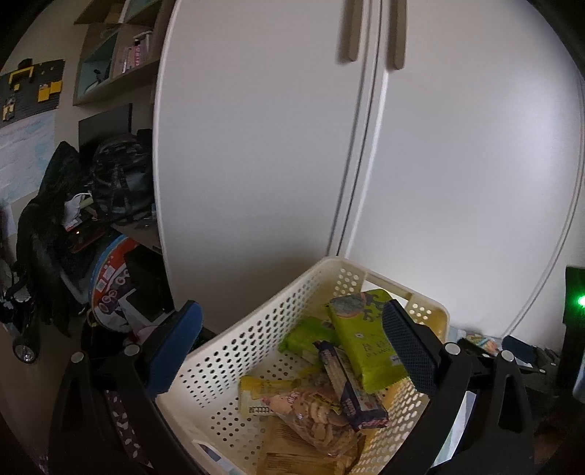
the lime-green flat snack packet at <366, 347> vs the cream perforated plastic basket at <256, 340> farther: the cream perforated plastic basket
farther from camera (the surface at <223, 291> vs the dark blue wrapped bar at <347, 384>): the surface at <223, 291>
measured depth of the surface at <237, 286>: 481 millimeters
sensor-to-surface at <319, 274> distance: 302 millimeters
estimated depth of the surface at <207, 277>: 513 millimeters
